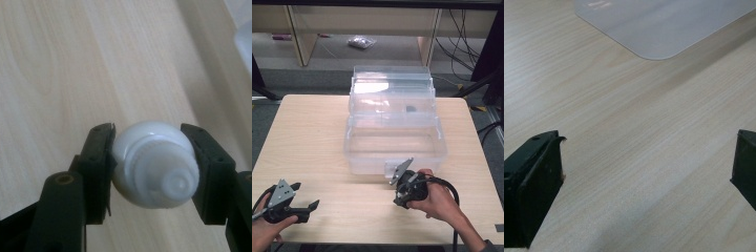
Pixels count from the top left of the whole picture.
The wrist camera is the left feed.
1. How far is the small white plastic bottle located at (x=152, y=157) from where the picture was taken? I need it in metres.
Its depth is about 0.075 metres.
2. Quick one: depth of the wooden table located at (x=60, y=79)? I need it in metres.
0.164 metres.
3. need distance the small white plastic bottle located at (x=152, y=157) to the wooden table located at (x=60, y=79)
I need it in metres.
Straight line: 0.113 metres.
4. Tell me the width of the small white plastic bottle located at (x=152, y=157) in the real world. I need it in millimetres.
About 28 millimetres across.
